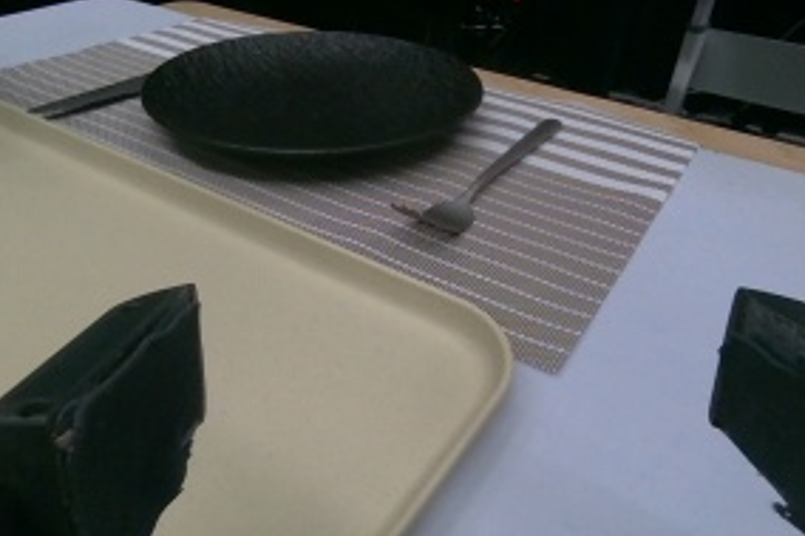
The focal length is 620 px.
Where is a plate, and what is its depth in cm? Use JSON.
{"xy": [299, 95], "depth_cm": 40.3}
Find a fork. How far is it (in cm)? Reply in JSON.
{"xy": [449, 216], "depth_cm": 29.9}
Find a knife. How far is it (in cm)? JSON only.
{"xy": [120, 92], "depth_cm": 41.5}
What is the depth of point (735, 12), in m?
1.578
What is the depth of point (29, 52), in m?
0.479
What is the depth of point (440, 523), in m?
0.174
